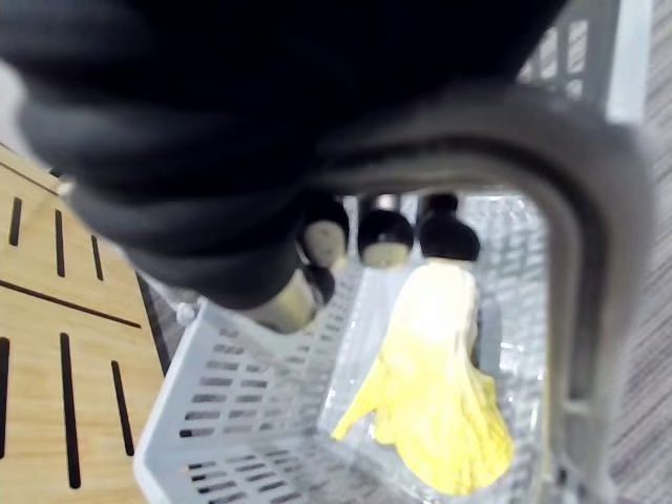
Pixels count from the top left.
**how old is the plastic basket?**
Can't tell its age from a photo.

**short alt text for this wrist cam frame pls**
Black robotic hand above a crumpled yellow item in a grey basket

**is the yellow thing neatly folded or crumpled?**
It's crumpled, not neatly folded.

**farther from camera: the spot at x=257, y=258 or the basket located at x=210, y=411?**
It's the basket located at x=210, y=411.

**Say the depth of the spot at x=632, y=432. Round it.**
32cm or so.

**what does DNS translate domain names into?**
IP addresses

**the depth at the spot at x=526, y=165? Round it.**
Around 5cm.

